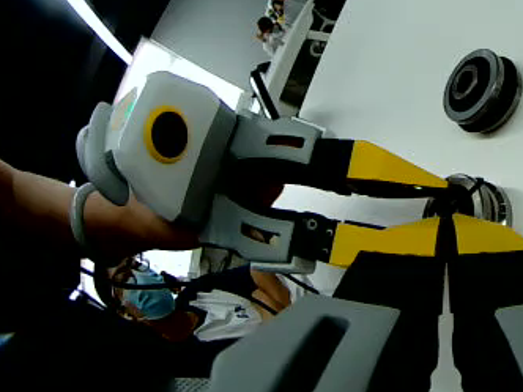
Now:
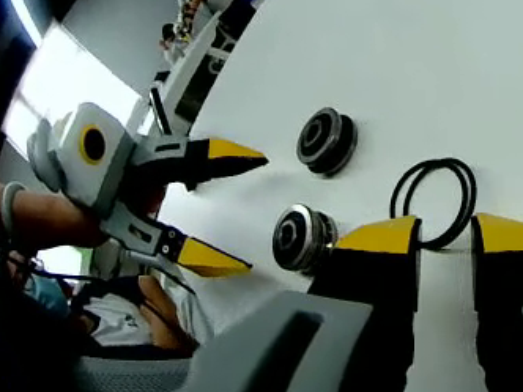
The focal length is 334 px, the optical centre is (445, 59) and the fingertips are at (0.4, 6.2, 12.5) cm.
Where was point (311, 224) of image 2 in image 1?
[478, 196]
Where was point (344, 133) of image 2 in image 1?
[507, 78]
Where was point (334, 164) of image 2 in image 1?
[496, 118]
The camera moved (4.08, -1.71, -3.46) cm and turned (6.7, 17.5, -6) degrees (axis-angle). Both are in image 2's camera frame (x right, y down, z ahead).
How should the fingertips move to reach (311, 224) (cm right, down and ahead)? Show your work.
Match in image 1: (478, 196)
Lens distortion: too large to triangulate
Depth by eye ≈ 15.4 cm
Right of the camera ≈ -7.3 cm
Down from the camera ≈ 8.9 cm
Offset = (right, down, depth) − fingertips = (-7.3, 8.9, 15.4) − (0.4, 6.2, 12.5) = (-7.7, 2.7, 2.9) cm
Between the fingers? no
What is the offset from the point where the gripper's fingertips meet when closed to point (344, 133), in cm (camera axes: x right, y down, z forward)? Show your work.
Match in image 1: (507, 78)
Lens distortion: too large to triangulate
Depth by eye ≈ 19.7 cm
Right of the camera ≈ -6.3 cm
Down from the camera ≈ 4.6 cm
Offset = (right, down, depth) − fingertips = (-6.3, 4.6, 19.7) − (0.4, 6.2, 12.5) = (-6.7, -1.6, 7.2) cm
Between the fingers? no
